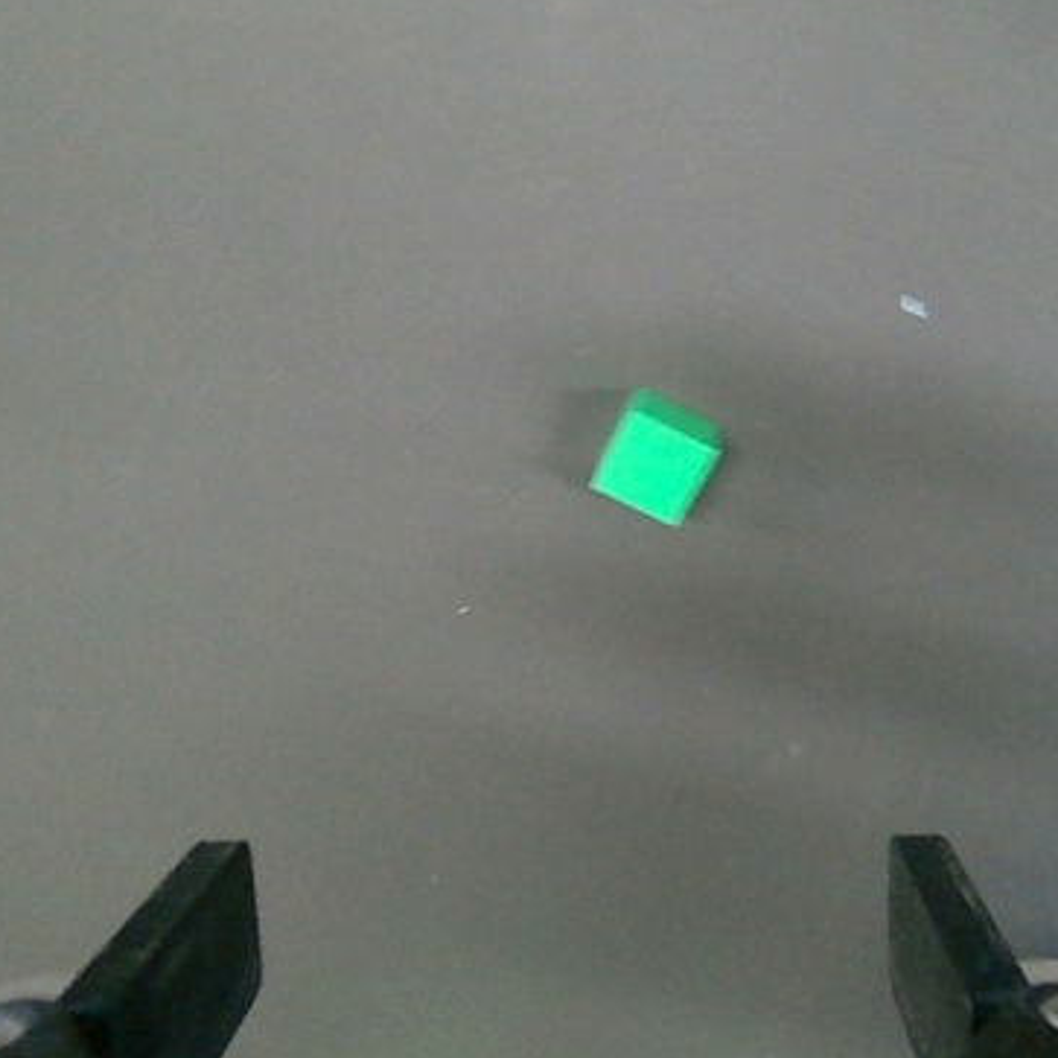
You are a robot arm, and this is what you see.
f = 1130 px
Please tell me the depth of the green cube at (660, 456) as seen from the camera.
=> Approx. 42.9 centimetres
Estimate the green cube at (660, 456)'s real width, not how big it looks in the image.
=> Approx. 3.9 centimetres
